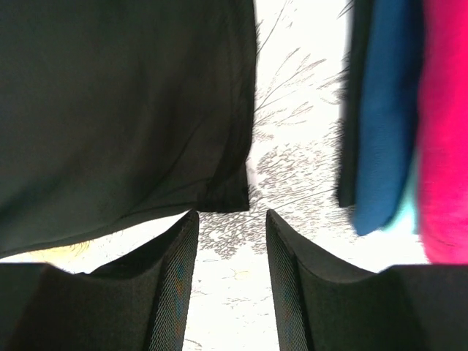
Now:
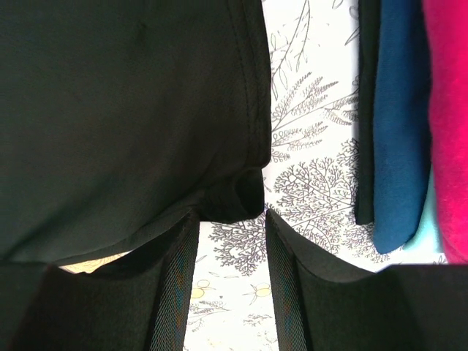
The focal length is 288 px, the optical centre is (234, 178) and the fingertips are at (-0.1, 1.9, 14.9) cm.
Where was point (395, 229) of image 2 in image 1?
[376, 211]
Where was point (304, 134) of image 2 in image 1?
[289, 113]
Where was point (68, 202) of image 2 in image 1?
[30, 181]
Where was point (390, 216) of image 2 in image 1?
[372, 199]
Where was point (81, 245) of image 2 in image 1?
[50, 231]
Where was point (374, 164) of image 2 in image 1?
[360, 145]
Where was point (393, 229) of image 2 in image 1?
[374, 212]
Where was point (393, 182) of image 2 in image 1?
[378, 164]
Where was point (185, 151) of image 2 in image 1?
[163, 128]
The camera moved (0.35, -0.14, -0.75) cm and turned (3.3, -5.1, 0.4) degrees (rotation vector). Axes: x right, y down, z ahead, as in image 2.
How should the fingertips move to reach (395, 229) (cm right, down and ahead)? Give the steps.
Match in image 1: (376, 211)
Lens distortion: small
Without the rotation = (376, 211) rotated by (-3.3, 5.1, -0.4) degrees = (411, 229)
Disparity in x = 411 - 395 = 16 px
Pixels from centre = 411 - 234 = 177 px
Depth = (focal length * move right - pixels from centre * move ahead) / disparity = (288 * 0.35 - 177 * (-0.75)) / 16 = (100.8 - (-132.75)) / 16 = 233.55 / 16 = 14.6 cm
Right of the camera = (x - centre x) * depth / focal length = (395 - 234) * 14.6 / 288 = 8.2 cm
Down from the camera = (y - centre y) * depth / focal length = (229 - 178) * 14.6 / 288 = 2.6 cm
From the fingertips = (right, down, depth) - fingertips = (8.2, 2.6, 14.6) - (-0.1, 1.9, 14.9) = (8.3, 0.7, -0.3) cm
Would the fingertips close on that exact spot? no
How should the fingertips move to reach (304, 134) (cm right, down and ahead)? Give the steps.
Match in image 1: (289, 113)
Lens distortion: small
Without the rotation = (289, 113) rotated by (-3.3, 5.1, -0.4) degrees = (315, 129)
Disparity in x = 315 - 304 = 11 px
Pixels from centre = 315 - 234 = 81 px
Depth = (focal length * move right - pixels from centre * move ahead) / disparity = (288 * 0.35 - 81 * (-0.75)) / 11 = (100.8 - (-60.75)) / 11 = 161.55 / 11 = 14.7 cm
Right of the camera = (x - centre x) * depth / focal length = (304 - 234) * 14.7 / 288 = 3.6 cm
Down from the camera = (y - centre y) * depth / focal length = (134 - 178) * 14.7 / 288 = -2.2 cm
From the fingertips = (right, down, depth) - fingertips = (3.6, -2.2, 14.7) - (-0.1, 1.9, 14.9) = (3.7, -4.1, -0.2) cm
Would the fingertips close on that exact spot? no
